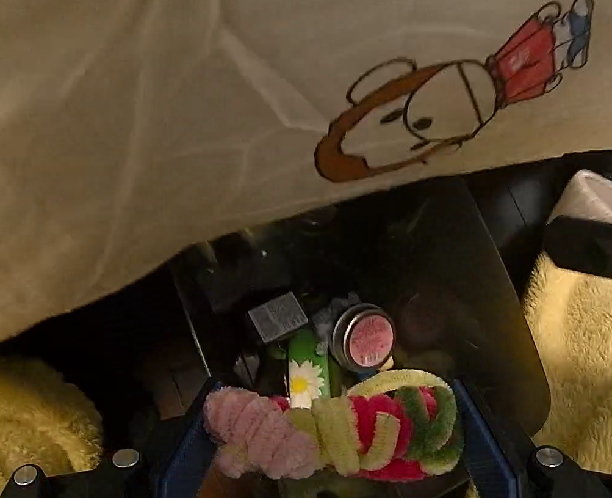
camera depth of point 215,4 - 2 inches
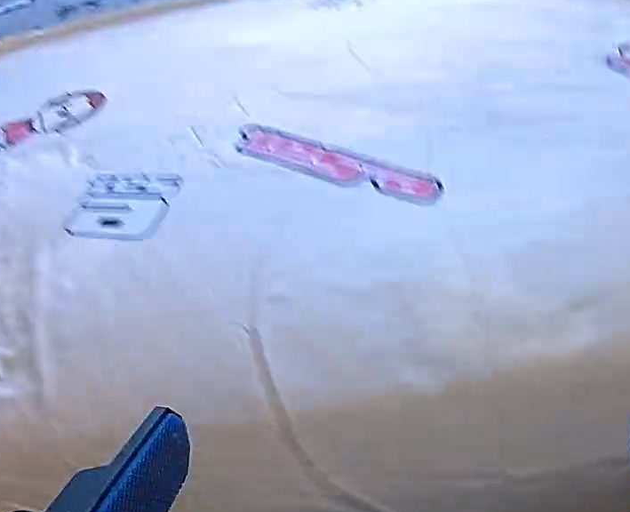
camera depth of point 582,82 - 17 inches
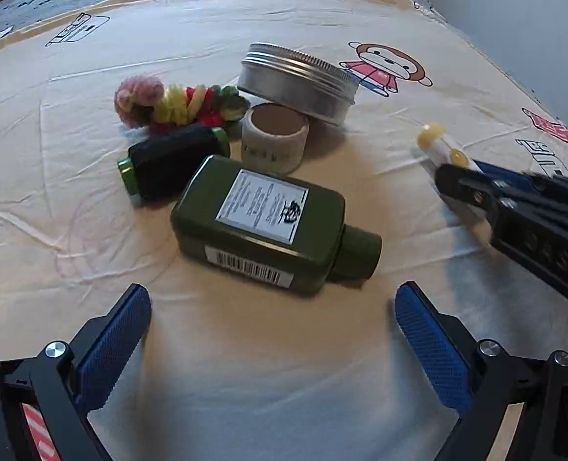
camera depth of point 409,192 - 6 inches
